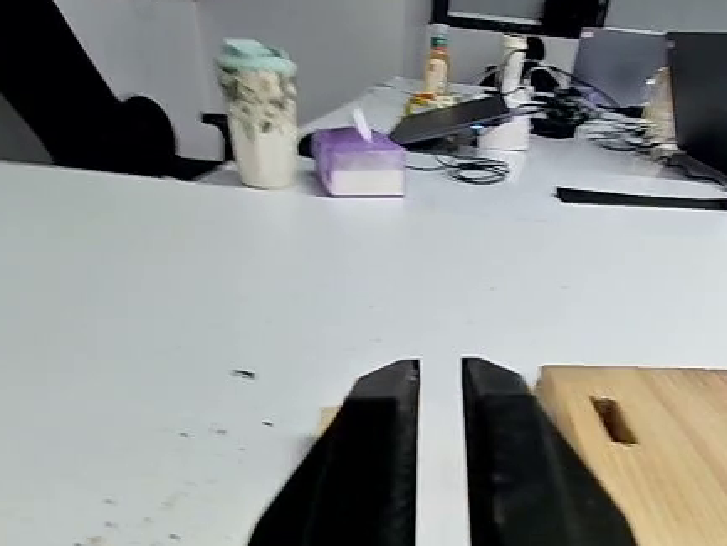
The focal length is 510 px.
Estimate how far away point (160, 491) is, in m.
0.225
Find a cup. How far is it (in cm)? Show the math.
Position in the image: (259, 71)
Endpoints: (229, 114), (296, 114)
Apparent size = 296 - 229 = 67 px
Real size ≈ 7.4 cm
Distance from the camera = focal length * real size / apparent size = 510 * 7.4 / 67 = 56.3 cm
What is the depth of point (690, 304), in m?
0.444
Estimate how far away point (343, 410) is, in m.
0.079
